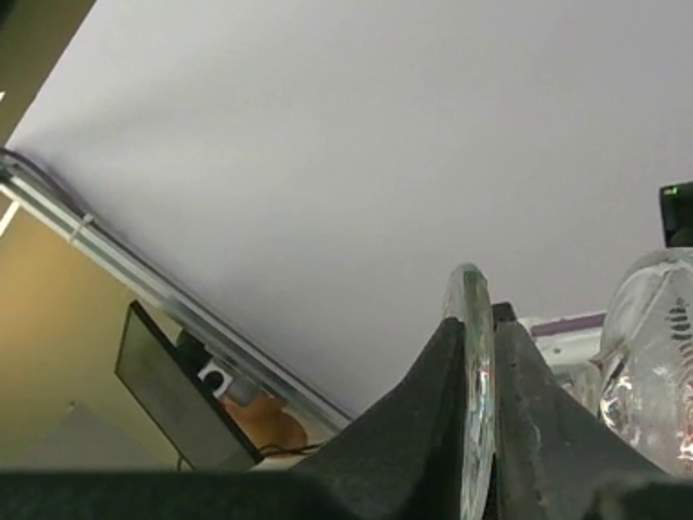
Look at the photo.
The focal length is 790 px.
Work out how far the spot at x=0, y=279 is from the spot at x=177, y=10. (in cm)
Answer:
They're about 259.2 cm apart.
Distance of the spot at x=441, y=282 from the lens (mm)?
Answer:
Estimated at 886 mm.
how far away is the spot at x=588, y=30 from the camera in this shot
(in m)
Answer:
That's 0.745 m.
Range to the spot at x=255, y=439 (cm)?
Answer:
Close to 97.2 cm.
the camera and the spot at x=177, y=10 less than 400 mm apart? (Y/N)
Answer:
N.
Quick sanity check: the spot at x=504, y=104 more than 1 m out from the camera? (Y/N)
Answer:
N.
